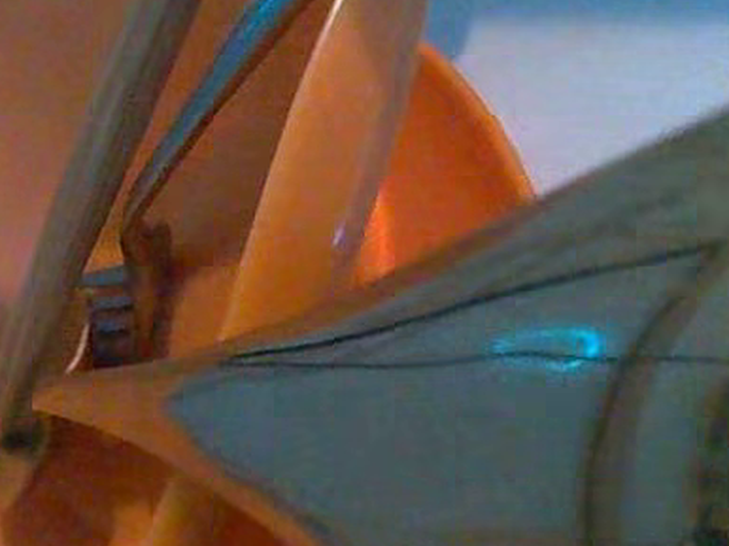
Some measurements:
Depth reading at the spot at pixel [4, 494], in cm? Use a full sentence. The camera sees the spot at pixel [4, 494] at a depth of 15.7cm.
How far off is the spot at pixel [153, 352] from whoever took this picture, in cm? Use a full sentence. Seen from the camera, the spot at pixel [153, 352] lies at a depth of 14.3cm.
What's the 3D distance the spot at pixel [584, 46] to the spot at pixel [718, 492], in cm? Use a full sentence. The spot at pixel [718, 492] lies at a distance from the spot at pixel [584, 46] of about 9.0cm.
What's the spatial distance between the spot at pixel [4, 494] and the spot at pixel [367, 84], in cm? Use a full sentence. In the real scene, the spot at pixel [4, 494] and the spot at pixel [367, 84] are separated by 12.2cm, point to point.
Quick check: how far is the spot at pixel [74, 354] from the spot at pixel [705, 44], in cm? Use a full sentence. The real-world distance between the spot at pixel [74, 354] and the spot at pixel [705, 44] is approximately 12.5cm.
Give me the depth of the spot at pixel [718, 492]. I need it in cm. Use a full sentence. The spot at pixel [718, 492] lies at roughly 8.4cm from the camera.
